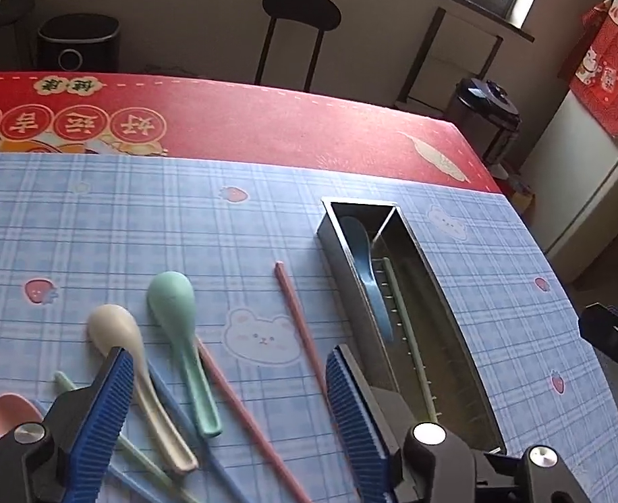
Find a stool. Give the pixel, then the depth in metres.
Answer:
[301,6], 1.111 metres

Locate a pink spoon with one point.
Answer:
[13, 415]

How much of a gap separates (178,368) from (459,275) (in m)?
0.342

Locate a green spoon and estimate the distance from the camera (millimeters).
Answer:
(178, 321), 300 millimeters

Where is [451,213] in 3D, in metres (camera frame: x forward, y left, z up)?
(0.566, -0.204, 0.053)

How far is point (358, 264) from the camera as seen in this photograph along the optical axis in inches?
16.35

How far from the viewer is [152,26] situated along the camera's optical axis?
107.8 centimetres

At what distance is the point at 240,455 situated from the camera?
267mm

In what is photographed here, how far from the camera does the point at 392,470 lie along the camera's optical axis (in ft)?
0.240

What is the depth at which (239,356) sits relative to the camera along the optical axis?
0.319 m

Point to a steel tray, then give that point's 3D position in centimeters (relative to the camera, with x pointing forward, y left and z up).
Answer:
(450, 331), at (36.9, -13.4, -7.3)

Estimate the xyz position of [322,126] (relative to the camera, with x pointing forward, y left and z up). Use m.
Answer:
(0.600, -0.023, 0.184)

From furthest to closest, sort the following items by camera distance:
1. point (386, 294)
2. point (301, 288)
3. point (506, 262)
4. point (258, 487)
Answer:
point (506, 262)
point (386, 294)
point (301, 288)
point (258, 487)

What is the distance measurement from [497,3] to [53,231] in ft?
6.225

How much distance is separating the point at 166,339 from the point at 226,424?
8.1 centimetres

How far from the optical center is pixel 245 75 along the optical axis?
1314 mm

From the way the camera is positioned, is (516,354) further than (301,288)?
Yes

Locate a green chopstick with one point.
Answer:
[408,330]

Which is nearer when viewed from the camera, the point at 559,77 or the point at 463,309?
the point at 463,309

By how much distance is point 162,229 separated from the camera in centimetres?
37.2

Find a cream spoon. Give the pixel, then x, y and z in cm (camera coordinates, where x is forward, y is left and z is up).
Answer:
(112, 323), at (27.8, 14.3, -5.4)

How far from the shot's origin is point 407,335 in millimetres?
390

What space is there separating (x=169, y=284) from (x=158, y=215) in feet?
0.317
